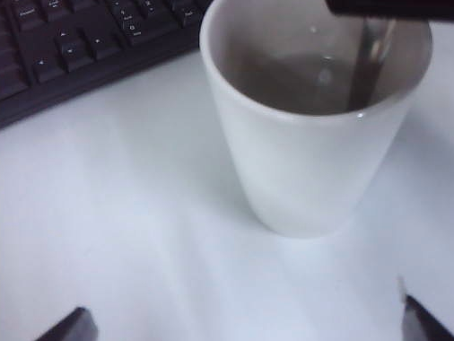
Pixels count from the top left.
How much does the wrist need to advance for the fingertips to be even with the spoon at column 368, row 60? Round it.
The spoon at column 368, row 60: 11 centimetres.

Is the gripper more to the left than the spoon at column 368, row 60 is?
Yes.

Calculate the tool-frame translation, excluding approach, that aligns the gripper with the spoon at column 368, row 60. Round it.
You'd move 4 centimetres right and 3 centimetres up.

